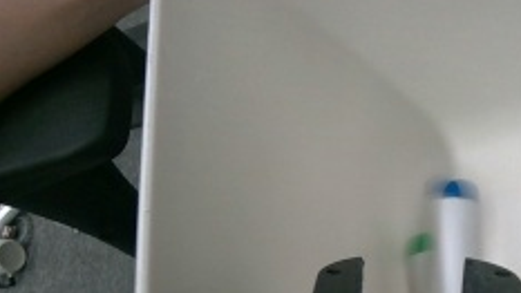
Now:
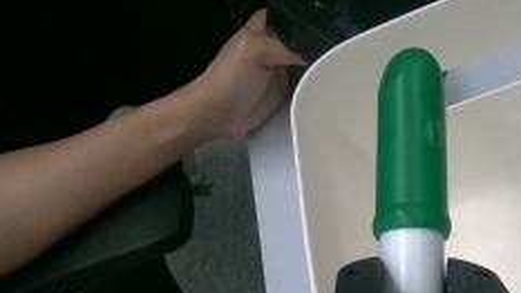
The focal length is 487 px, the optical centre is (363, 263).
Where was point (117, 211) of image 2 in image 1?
[27, 102]
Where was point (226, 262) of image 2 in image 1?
hidden
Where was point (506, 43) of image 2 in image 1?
out of view
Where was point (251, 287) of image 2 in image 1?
hidden
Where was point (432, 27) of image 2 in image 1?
out of view
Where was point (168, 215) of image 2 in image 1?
[94, 113]
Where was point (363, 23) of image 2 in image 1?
out of view
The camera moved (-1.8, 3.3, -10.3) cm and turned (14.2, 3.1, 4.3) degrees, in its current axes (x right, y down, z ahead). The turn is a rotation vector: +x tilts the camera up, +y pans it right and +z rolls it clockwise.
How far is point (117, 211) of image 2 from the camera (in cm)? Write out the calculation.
Same point in image 1: (27, 102)
Lens distortion: small
Corrected for the turn = (27, 102) rotated by (-14.2, -3.1, -4.3) degrees = (-4, 250)
Shift in x = -4 - 117 = -121 px
Pixels from centre = -4 - 363 = -367 px
Depth = (focal length × move right - pixels from centre × move ahead) / shift = (487 × (-1.8) - (-367) × (-10.3)) / (-121) = (-876.6 - 3780.1) / (-121) = -4656.7 / (-121) = 38.5 cm
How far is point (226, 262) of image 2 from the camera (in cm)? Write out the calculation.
Same point in image 1: hidden, so can't triangulate
Depth ≈ 124.7 cm
